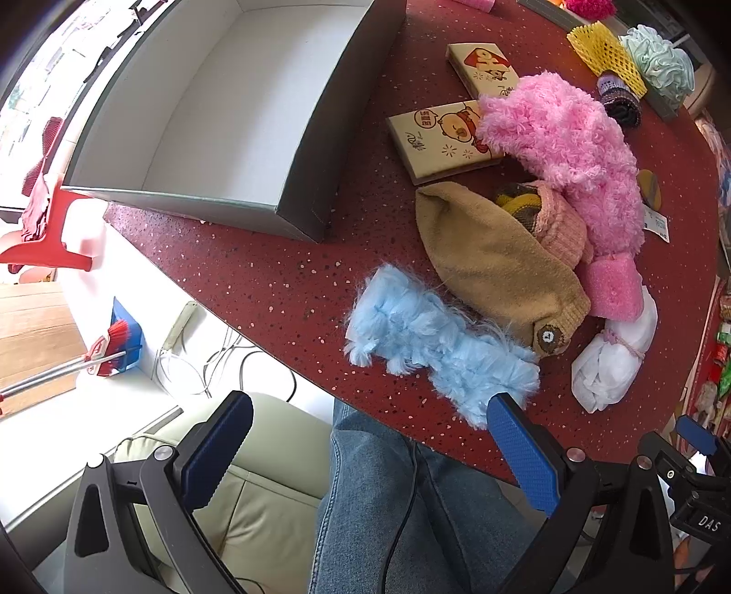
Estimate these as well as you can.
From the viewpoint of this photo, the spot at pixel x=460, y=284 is 18.2 cm away.
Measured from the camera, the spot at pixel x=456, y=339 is 15.7 cm away.
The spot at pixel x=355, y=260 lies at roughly 19.5 cm from the camera.
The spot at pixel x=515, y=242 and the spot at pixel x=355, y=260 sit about 10.7 cm from each other.
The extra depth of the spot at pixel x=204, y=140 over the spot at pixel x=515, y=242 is 3.7 cm.
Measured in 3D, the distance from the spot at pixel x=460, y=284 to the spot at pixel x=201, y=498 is 18.3 cm.
